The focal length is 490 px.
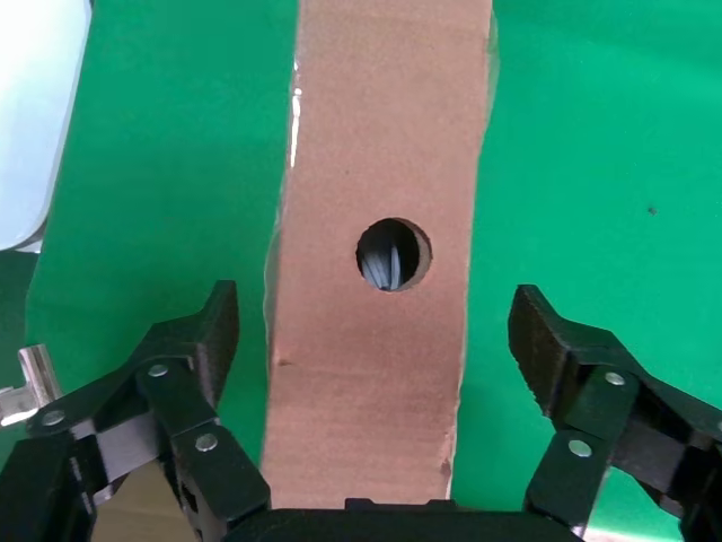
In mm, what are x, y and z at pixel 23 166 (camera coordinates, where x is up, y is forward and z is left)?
(163, 748, 528)

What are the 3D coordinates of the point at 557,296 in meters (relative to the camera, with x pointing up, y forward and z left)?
(-0.021, 0.415, -0.164)

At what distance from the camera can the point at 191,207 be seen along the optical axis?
0.39m

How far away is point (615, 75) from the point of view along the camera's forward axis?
0.42 metres

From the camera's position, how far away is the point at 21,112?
0.75 m

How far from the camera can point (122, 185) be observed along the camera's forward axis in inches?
15.45

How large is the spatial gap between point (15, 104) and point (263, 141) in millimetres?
601

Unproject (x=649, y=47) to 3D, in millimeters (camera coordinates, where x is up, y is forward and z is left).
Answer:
(189, 422, -244)

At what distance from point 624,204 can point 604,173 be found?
0.104 feet

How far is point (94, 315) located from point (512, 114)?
1.255 ft

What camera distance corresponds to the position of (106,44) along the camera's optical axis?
0.40 metres

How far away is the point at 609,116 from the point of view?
1.378 ft

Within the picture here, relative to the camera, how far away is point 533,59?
0.42 metres

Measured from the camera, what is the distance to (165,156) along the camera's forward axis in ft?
1.29

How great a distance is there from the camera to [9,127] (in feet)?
2.46

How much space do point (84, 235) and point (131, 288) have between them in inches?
2.29

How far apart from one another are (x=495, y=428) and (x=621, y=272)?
0.17 m

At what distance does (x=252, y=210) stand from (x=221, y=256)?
0.04 metres
